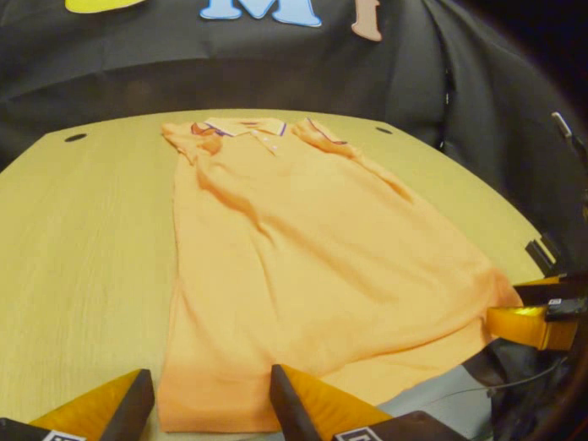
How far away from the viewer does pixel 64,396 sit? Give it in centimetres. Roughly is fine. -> 8 centimetres
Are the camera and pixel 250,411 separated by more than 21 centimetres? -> no
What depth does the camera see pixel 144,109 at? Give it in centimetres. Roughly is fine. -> 65 centimetres
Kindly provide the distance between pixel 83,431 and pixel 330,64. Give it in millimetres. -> 1011 millimetres
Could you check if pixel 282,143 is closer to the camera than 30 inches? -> yes
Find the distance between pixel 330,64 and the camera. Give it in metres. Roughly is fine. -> 0.76 metres
